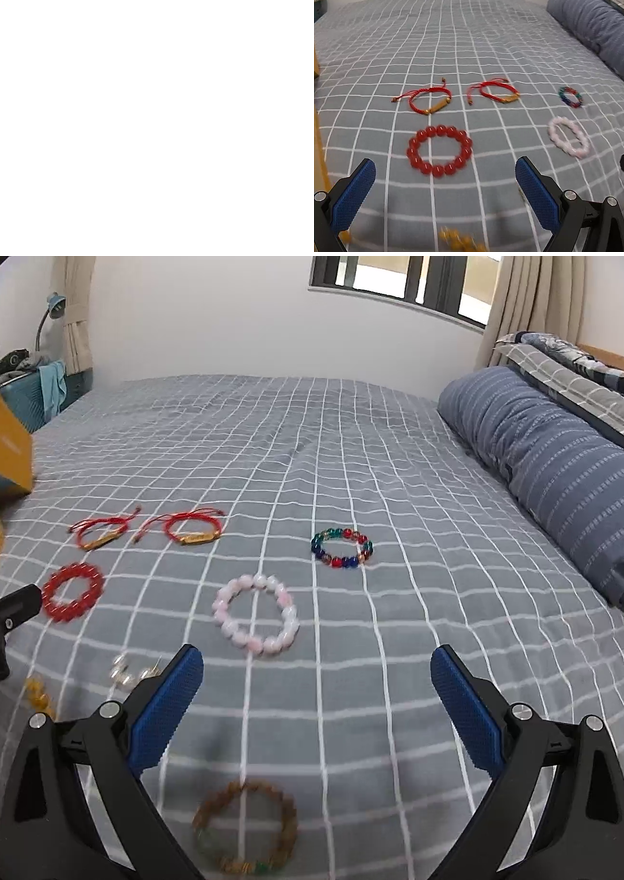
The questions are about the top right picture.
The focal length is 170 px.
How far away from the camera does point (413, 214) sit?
6.03 inches

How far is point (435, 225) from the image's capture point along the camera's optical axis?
15.1 centimetres

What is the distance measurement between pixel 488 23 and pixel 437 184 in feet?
2.162

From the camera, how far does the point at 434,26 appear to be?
0.547 metres

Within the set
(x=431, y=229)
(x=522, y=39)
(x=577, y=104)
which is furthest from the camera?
(x=522, y=39)

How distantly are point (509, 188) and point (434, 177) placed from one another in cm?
8.5

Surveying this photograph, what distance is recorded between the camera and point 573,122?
26.3 cm

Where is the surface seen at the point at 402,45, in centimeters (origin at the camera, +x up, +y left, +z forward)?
(22.7, 18.3, 42.2)

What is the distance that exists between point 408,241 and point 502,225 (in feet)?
0.307

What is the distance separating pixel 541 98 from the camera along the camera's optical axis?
0.974 feet

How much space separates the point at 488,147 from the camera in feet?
0.702

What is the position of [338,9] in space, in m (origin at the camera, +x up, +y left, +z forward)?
(0.741, 0.808, 0.676)

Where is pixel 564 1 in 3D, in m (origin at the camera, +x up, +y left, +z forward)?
(0.635, -0.543, 0.644)

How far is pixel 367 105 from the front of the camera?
240mm

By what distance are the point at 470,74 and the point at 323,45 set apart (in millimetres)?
601

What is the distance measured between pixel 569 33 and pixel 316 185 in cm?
106.5

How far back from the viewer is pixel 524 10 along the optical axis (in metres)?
0.774

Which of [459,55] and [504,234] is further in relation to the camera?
[459,55]

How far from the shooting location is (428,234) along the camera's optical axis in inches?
5.63

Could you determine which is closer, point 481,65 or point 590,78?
point 481,65

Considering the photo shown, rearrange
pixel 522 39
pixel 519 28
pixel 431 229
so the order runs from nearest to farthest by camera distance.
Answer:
pixel 431 229, pixel 522 39, pixel 519 28

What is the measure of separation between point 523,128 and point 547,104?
0.288 ft

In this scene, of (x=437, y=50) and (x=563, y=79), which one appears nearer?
(x=563, y=79)
